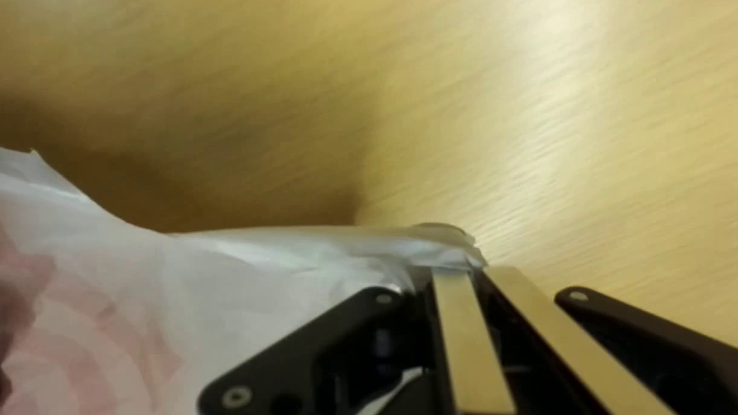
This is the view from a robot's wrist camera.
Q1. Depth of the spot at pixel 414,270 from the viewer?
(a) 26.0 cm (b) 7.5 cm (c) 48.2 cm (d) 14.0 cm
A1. d

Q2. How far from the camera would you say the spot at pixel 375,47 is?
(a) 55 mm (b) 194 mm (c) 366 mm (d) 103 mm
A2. b

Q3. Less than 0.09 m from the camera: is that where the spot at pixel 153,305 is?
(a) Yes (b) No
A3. b

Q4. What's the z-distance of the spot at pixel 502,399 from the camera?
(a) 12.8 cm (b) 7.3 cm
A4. b

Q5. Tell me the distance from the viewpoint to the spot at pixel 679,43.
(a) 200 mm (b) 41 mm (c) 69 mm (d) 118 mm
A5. a

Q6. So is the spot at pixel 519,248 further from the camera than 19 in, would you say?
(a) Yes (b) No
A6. b

